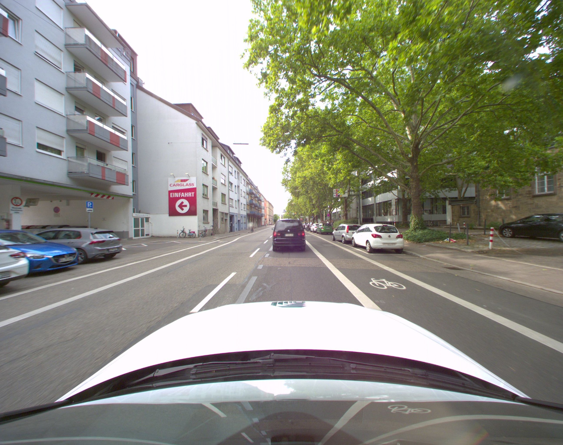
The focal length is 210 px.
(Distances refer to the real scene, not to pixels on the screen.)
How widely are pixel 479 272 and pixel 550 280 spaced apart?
1404mm

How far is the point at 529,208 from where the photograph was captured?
20506mm

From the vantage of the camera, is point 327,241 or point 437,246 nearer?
point 437,246

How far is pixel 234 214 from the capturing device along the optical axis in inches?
1483

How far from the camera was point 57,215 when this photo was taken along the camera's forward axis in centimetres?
1920

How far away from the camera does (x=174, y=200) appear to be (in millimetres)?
22169

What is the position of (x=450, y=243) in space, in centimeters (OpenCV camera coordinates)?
(920, 122, 1173)

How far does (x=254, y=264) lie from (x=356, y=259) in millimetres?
4200

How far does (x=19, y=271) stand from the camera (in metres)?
5.32

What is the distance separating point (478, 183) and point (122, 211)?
34.5 m

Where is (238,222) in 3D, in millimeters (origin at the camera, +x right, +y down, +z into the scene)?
(-9490, 216, 42938)

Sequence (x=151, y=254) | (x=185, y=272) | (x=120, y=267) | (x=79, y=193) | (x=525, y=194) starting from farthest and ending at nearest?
1. (x=525, y=194)
2. (x=79, y=193)
3. (x=151, y=254)
4. (x=120, y=267)
5. (x=185, y=272)

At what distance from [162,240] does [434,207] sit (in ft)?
145

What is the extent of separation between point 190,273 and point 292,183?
44313mm

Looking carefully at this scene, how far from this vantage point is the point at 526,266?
6.74m

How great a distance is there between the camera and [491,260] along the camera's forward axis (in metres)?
7.85

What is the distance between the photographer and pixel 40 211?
63.4 feet

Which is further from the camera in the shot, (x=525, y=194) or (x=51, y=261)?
(x=525, y=194)

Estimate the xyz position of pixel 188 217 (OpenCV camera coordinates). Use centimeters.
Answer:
(-1016, -35, 2217)

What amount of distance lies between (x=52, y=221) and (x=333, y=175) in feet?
90.9

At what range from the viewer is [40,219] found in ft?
63.2

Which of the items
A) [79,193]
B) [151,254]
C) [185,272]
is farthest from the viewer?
[79,193]

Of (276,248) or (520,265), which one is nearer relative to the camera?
(520,265)
